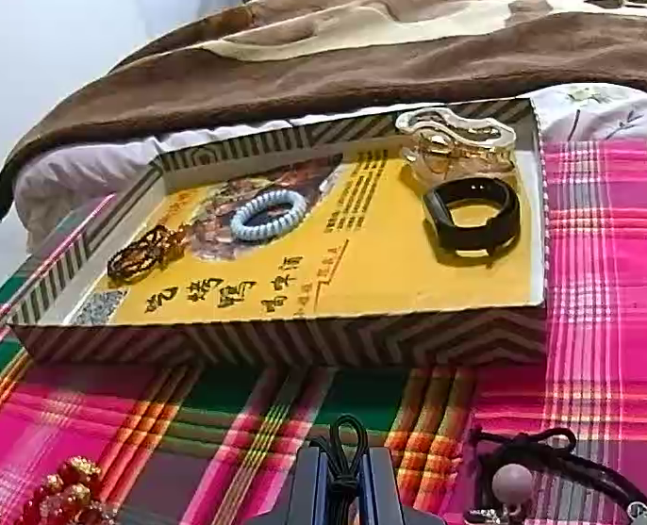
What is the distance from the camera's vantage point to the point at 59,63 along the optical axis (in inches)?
64.81

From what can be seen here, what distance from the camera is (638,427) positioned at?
19.8 cm

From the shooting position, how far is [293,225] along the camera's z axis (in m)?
0.387

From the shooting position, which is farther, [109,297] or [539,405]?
[109,297]

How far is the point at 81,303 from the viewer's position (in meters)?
0.402

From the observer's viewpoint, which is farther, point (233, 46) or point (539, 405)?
point (233, 46)

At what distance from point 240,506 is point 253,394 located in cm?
6.4

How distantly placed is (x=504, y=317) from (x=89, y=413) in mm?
227

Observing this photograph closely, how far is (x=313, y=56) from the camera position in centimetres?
91.3

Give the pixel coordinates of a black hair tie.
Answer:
(342, 443)

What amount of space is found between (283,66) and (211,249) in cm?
58.7

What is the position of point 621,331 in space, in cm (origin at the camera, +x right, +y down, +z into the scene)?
(13.7, 2.9, 24.1)

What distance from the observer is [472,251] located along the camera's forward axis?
1.038 feet

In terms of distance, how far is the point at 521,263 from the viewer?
0.979 feet

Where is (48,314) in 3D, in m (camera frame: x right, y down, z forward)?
(-0.194, 0.033, 0.377)

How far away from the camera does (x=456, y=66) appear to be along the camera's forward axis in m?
0.732

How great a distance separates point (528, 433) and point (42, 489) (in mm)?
229

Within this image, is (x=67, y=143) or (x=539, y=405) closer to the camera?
(x=539, y=405)
